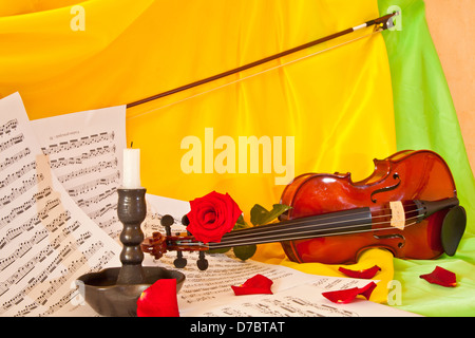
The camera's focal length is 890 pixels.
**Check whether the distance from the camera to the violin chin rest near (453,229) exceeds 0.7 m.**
Yes.

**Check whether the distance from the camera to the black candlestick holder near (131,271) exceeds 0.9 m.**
Yes.

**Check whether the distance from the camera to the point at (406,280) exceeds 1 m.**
Yes.

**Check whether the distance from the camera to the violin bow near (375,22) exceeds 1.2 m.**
Yes.

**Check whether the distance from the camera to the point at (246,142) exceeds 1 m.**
Yes.

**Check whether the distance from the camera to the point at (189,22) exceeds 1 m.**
Yes.

